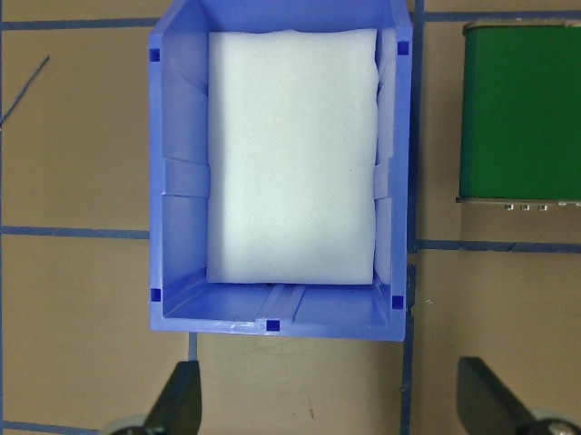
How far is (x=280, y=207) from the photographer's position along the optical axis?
42.5cm

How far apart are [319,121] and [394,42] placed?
0.394 feet

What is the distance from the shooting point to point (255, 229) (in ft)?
1.403

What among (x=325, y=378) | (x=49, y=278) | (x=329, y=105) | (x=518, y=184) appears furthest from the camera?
(x=49, y=278)

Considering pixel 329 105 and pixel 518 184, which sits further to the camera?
pixel 329 105

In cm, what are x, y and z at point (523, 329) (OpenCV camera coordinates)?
(23.9, 11.6, 43.7)

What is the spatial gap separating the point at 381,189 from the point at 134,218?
0.926 ft

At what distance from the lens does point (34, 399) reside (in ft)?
1.646

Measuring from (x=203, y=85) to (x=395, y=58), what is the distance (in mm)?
197

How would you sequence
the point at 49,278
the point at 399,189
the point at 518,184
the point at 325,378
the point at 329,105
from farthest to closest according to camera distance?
the point at 49,278 → the point at 325,378 → the point at 329,105 → the point at 518,184 → the point at 399,189

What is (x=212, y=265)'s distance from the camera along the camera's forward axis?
43.2 cm

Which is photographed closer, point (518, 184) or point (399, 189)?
point (399, 189)

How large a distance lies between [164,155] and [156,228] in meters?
0.059

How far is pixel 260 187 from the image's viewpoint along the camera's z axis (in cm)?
42.7

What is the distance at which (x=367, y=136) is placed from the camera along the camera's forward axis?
16.35 inches

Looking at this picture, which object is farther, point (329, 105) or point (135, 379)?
point (135, 379)

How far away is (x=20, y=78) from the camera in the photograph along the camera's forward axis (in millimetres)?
484

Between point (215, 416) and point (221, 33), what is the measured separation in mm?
417

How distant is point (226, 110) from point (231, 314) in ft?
0.681

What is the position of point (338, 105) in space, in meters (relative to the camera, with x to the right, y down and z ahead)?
(0.044, -0.112, 0.417)

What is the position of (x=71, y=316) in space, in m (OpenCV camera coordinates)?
(-0.261, 0.116, 0.491)

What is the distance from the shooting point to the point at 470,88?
0.369m

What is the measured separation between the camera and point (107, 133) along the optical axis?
47.6cm
